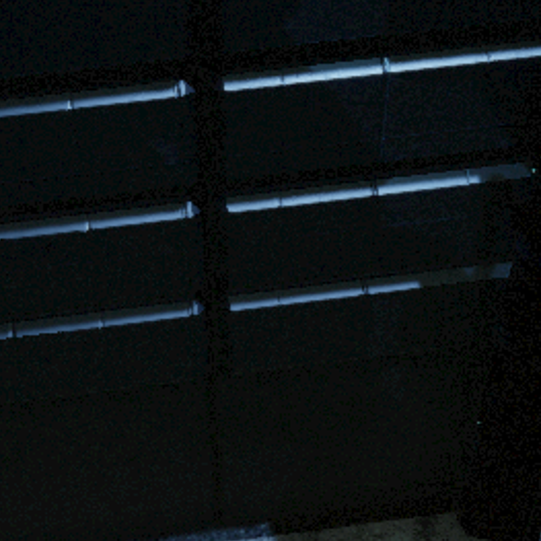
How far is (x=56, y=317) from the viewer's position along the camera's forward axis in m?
5.29

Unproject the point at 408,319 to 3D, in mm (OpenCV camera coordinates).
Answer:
(1129, 416, 6131)

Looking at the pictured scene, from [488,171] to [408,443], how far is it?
3.06 m

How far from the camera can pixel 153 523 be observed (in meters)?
7.02

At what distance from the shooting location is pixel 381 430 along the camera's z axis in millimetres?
7094

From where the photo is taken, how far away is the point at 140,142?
4.65 m

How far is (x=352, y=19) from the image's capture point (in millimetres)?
4627

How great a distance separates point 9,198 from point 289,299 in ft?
8.10

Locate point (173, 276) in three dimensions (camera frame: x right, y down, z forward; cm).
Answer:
(-81, 4, 529)

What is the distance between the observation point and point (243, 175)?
500 centimetres

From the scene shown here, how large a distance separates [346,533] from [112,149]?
500 cm

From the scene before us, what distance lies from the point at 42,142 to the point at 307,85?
1.93 m

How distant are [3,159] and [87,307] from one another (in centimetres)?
154

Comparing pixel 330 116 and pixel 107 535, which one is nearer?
pixel 330 116

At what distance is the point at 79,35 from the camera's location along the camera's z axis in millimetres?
4159

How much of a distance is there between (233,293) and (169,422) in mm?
1597

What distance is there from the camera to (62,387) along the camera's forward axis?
18.3 ft

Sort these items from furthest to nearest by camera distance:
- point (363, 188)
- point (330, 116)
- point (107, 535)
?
point (107, 535), point (363, 188), point (330, 116)

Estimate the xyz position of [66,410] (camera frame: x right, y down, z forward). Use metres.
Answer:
(-1.93, 1.31, 5.97)

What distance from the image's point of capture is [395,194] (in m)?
5.43

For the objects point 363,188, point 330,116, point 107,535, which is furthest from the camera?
point 107,535

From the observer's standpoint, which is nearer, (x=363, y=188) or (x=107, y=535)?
(x=363, y=188)
